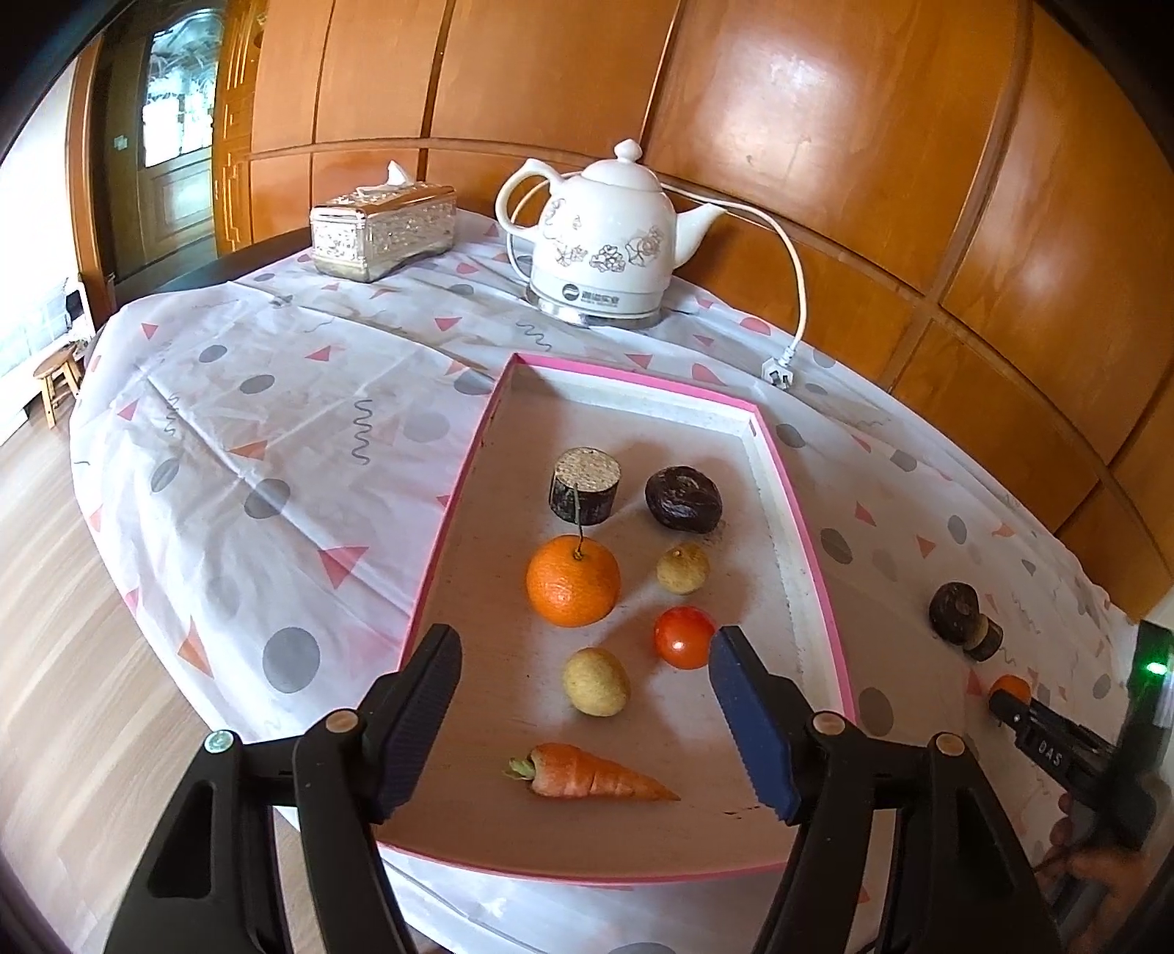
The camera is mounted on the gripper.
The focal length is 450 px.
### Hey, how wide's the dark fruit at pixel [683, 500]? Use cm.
Best guess: 4.5 cm.

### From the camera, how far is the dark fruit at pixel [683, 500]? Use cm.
It's roughly 23.7 cm from the lens.

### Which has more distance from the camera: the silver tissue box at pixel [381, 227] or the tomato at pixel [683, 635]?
The silver tissue box, it's more distant.

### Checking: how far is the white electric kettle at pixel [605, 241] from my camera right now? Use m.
I'd say 0.363 m.

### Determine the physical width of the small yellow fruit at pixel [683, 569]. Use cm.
I'd estimate 2.6 cm.

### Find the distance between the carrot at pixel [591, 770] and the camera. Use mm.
It's 140 mm away.

